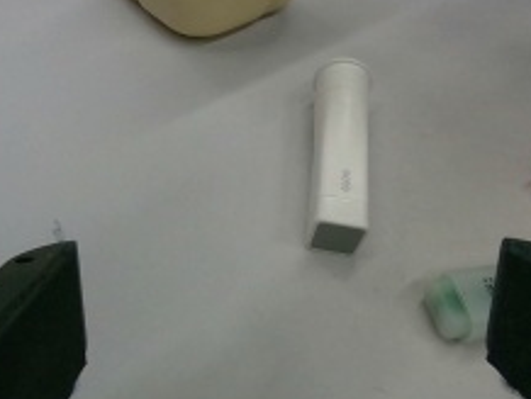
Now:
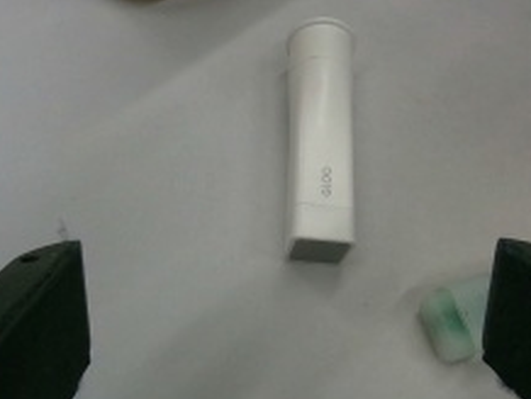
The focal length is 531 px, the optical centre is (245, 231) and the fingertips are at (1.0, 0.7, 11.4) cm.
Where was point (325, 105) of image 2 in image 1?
[346, 122]
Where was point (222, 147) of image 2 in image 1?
[254, 157]
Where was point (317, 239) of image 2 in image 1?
[337, 224]
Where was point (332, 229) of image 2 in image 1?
[350, 217]
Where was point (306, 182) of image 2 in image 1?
[328, 179]
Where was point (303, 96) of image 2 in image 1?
[327, 115]
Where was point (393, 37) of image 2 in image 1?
[404, 84]
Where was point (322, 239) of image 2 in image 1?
[341, 224]
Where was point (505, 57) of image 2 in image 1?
[498, 107]
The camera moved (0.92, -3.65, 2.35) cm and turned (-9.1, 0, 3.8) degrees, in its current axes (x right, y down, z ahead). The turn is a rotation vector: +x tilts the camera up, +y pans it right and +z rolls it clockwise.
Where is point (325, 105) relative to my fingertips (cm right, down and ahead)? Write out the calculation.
Match in image 1: (346, 122)
Lens distortion: small
Without the rotation = (346, 122) rotated by (9.1, 0, -3.8) degrees = (340, 23)
Disparity in y = 23 - 105 = -82 px
Pixels from centre = 23 - 231 = -208 px
Depth = (focal length · move down - pixels from centre · move ahead) / disparity = (531 · (-3.65) - (-208) · 2.35) / (-82) = (-1938.15 - (-488.8)) / (-82) = -1449.35 / (-82) = 17.7 cm
Right of the camera = (x - centre x) · depth / focal length = (325 - 245) · 17.7 / 531 = 2.7 cm
Down from the camera = (y - centre y) · depth / focal length = (105 - 231) · 17.7 / 531 = -4.2 cm
From the fingertips = (right, down, depth) - fingertips = (2.7, -4.2, 17.7) - (1.0, 0.7, 11.4) = (1.7, -4.9, 6.3) cm
Between the fingers? no
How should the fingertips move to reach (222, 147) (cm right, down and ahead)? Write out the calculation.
Match in image 1: (254, 157)
Lens distortion: small
Without the rotation = (254, 157) rotated by (9.1, 0, -3.8) degrees = (246, 68)
Disparity in y = 68 - 147 = -79 px
Pixels from centre = 68 - 231 = -163 px
Depth = (focal length · move down - pixels from centre · move ahead) / disparity = (531 · (-3.65) - (-163) · 2.35) / (-79) = (-1938.15 - (-383.05)) / (-79) = -1555.1 / (-79) = 19.7 cm
Right of the camera = (x - centre x) · depth / focal length = (222 - 245) · 19.7 / 531 = -0.9 cm
Down from the camera = (y - centre y) · depth / focal length = (147 - 231) · 19.7 / 531 = -3.1 cm
From the fingertips = (right, down, depth) - fingertips = (-0.9, -3.1, 19.7) - (1.0, 0.7, 11.4) = (-1.9, -3.8, 8.3) cm
Between the fingers? no
